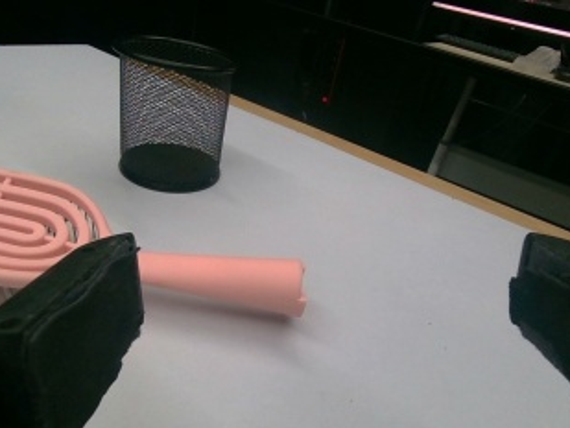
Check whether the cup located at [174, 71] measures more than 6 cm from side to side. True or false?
True.

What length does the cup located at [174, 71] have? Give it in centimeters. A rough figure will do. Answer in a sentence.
The physical length of the cup located at [174, 71] comes to roughly 13 cm.

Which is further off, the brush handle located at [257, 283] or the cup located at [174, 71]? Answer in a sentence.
Comparing the cup located at [174, 71] and the brush handle located at [257, 283], the more distant object is the cup.

